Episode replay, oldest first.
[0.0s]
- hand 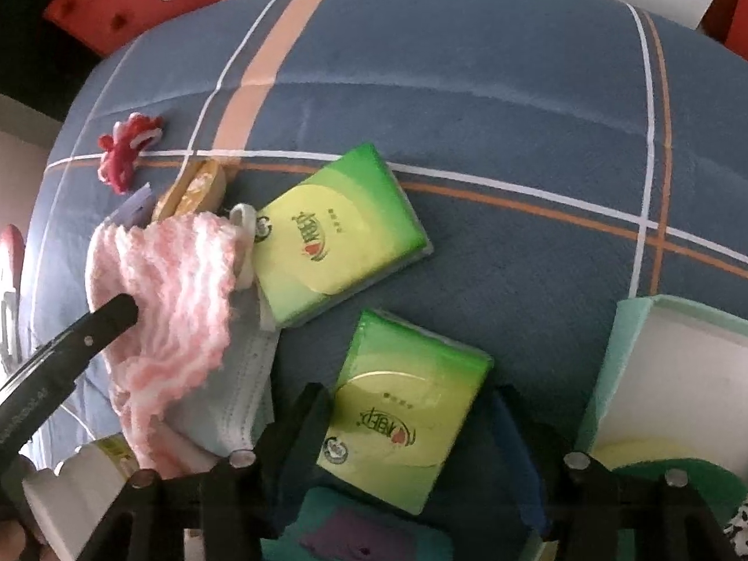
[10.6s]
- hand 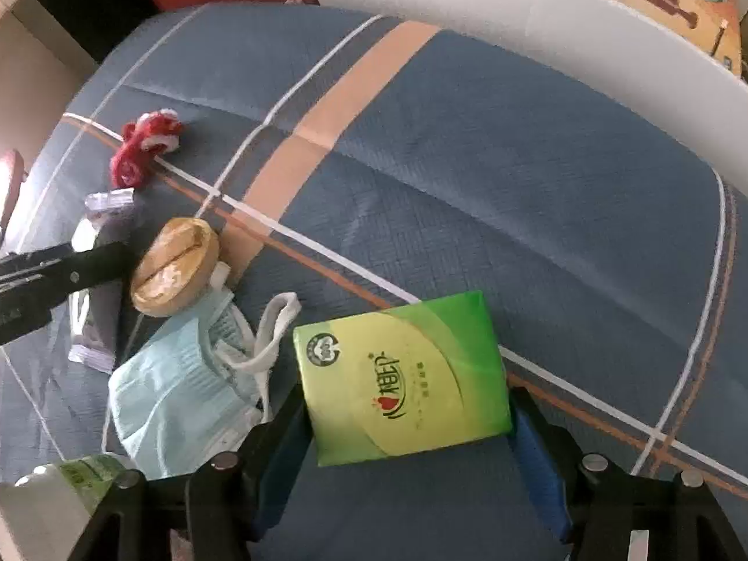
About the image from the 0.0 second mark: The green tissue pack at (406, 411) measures 0.046 m across.
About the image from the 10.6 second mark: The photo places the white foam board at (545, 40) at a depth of 0.172 m.
